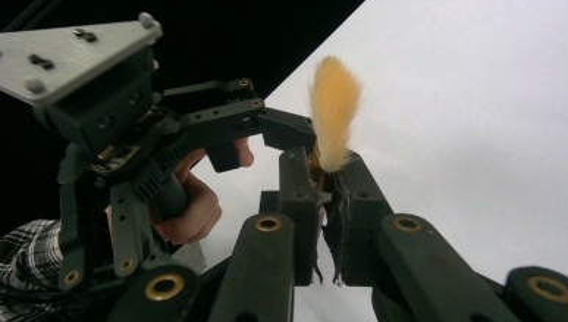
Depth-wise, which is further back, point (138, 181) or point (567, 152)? point (567, 152)
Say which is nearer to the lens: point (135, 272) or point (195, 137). point (135, 272)
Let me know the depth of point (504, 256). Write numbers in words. nineteen centimetres
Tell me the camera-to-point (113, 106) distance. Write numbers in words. sixteen centimetres
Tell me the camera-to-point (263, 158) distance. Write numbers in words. forty-two centimetres
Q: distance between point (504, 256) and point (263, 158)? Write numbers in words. twenty-eight centimetres
